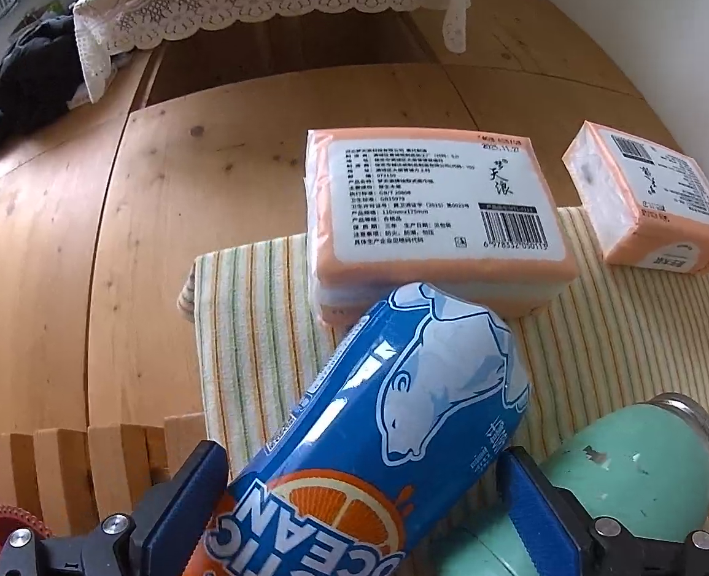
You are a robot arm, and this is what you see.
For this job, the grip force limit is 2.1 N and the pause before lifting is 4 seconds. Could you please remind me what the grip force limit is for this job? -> The grip force limit is 2.1 N.
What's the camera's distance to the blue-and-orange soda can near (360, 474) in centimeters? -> 8.8 centimetres
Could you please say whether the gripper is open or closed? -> The gripper is open, with its fingers spread apart.
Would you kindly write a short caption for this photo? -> A gripper's fingers flank a blue drink can with a polar bear on it, near two orange tissue packs on a striped cloth.
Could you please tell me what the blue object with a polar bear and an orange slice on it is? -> A drink can
